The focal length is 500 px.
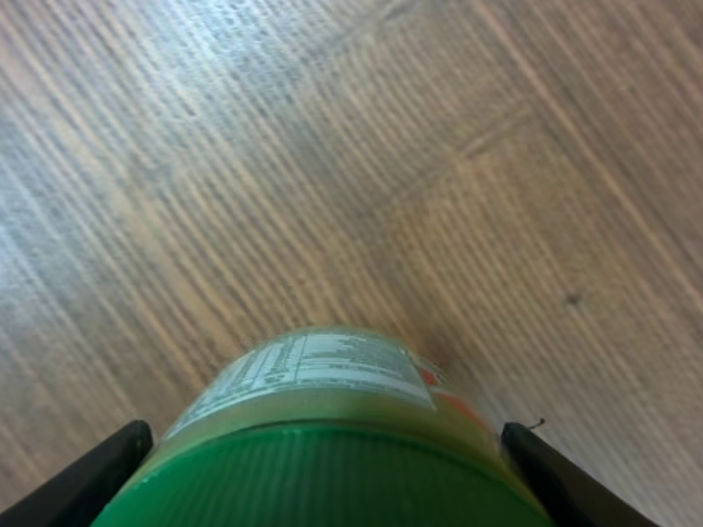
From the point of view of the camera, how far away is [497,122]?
114 millimetres

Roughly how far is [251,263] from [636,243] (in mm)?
89

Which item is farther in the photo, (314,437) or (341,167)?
(341,167)

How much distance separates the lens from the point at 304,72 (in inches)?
4.45

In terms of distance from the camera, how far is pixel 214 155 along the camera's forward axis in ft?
0.374

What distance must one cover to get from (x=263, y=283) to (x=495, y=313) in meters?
0.055

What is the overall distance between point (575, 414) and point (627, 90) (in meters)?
0.075

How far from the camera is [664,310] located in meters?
0.118

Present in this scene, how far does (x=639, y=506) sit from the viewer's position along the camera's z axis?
121 millimetres

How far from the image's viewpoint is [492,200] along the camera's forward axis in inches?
4.55

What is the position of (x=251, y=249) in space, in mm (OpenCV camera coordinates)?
(-24, -3, 116)

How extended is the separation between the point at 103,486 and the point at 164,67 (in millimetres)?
89

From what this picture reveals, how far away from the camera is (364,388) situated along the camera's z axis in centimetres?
7.5

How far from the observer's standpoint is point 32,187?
0.114 meters

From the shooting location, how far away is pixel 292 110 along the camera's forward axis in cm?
11.4

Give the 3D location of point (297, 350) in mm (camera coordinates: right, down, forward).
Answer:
(-10, 17, 94)

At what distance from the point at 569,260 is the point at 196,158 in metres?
0.090

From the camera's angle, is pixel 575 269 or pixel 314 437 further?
pixel 575 269

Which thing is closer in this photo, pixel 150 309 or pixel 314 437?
pixel 314 437

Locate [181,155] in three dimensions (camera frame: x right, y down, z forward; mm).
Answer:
(-40, -25, 114)
